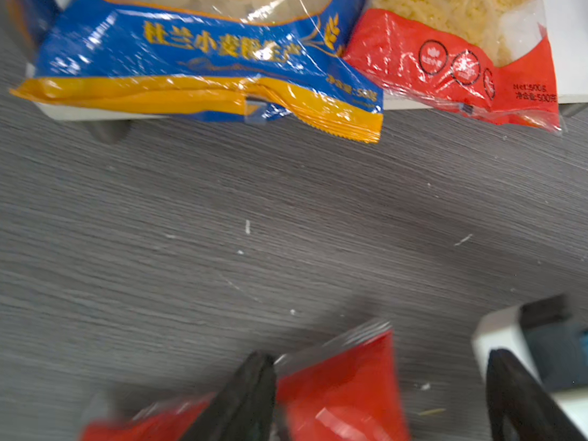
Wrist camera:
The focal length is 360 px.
How far away from the viewer does point (143, 248) sit (metres)?
Answer:
0.274 m.
Along the viewing direction, how far away is point (195, 326) (metres)?
Answer:
0.267 m.
how far away is point (124, 231) from the camera in this shot
Report lengths in metres.
Answer:
0.275 m.
